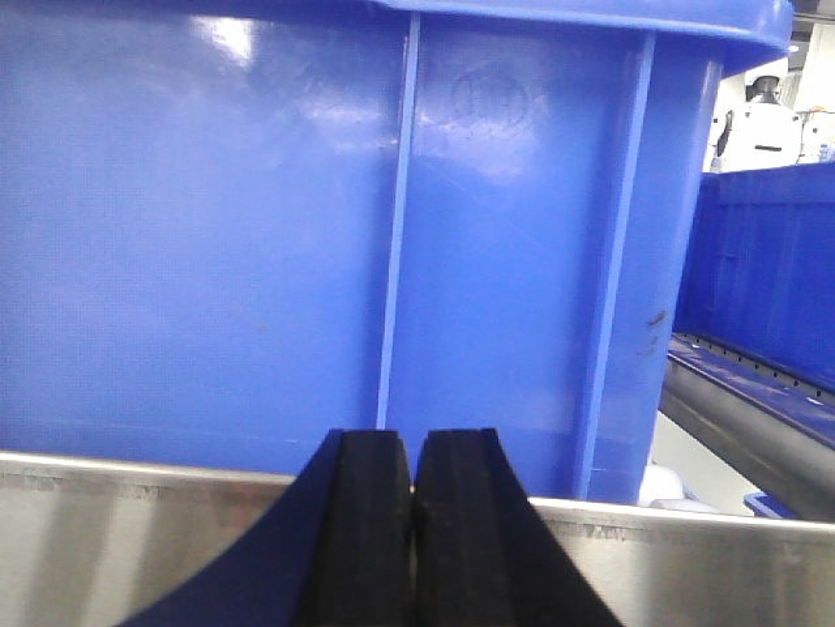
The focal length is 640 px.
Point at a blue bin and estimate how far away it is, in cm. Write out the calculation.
Pixel: (758, 288)
Opposite edges: (755, 171), (755, 358)
Size in pixels = 358 - 171 = 187 px
True size ≈ 16.2 cm
Distance from the camera = focal length * true size / size in pixels = 640 * 16.2 / 187 = 55.4 cm
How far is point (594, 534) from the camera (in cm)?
19.7
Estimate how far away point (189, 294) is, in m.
0.210
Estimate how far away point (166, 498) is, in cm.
20.4
